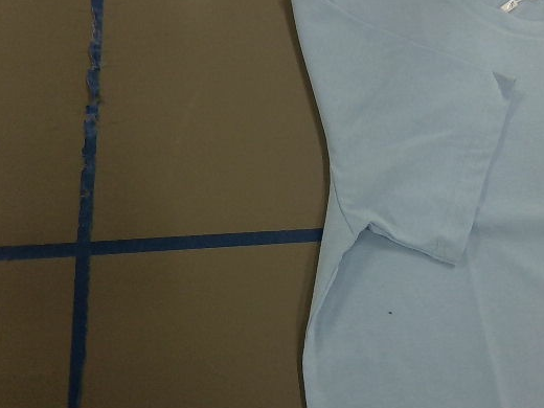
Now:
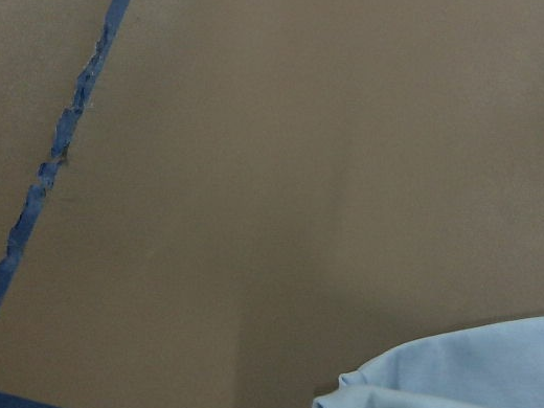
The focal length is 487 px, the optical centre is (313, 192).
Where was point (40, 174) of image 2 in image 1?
[87, 112]
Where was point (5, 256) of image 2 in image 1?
[85, 165]
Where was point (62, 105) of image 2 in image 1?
[84, 67]
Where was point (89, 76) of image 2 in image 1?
[96, 45]
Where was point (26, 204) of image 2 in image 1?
[86, 132]
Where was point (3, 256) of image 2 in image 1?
[84, 166]
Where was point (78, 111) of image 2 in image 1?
[97, 69]
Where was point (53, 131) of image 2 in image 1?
[85, 84]
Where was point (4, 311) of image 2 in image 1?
[98, 196]
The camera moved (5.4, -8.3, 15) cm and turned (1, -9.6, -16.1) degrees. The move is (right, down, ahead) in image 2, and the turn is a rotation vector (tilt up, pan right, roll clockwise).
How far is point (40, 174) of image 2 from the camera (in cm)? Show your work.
Match in image 1: (87, 112)
Lens distortion: small
Without the rotation = (87, 112) rotated by (-1, 9.6, 16.1) degrees = (207, 80)
Disparity in x = 207 - 40 = 167 px
Pixels from centre = 207 - 313 = -106 px
Depth = (focal length * move right - pixels from centre * move ahead) / disparity = (487 * 5.4 - (-106) * 15) / 167 = (2629.8 - (-1590)) / 167 = 4219.8 / 167 = 25.3 cm
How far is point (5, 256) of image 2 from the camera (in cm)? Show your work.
Match in image 1: (85, 165)
Lens distortion: small
Without the rotation = (85, 165) rotated by (-1, 9.6, 16.1) degrees = (191, 127)
Disparity in x = 191 - 5 = 186 px
Pixels from centre = 191 - 313 = -122 px
Depth = (focal length * move right - pixels from centre * move ahead) / disparity = (487 * 5.4 - (-122) * 15) / 186 = (2629.8 - (-1830)) / 186 = 4459.8 / 186 = 24.0 cm
